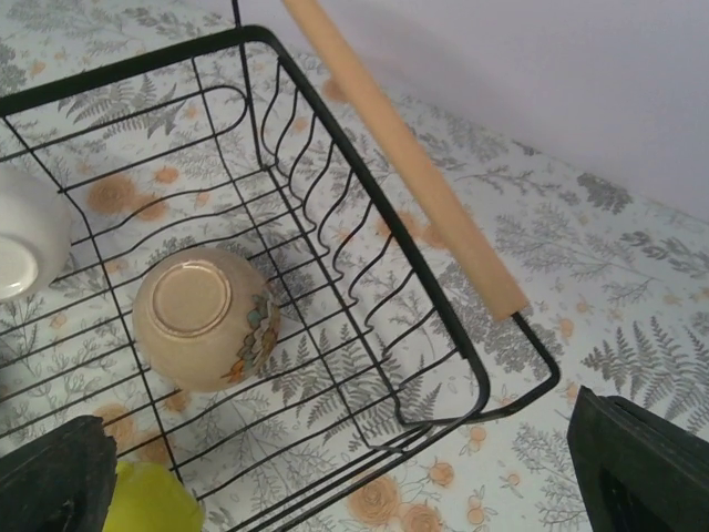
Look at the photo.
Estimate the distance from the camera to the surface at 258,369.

The camera is 39.6 centimetres from the surface at 258,369.

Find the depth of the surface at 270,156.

48.5 centimetres from the camera.

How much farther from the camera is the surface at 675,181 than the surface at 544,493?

by 10.0 centimetres

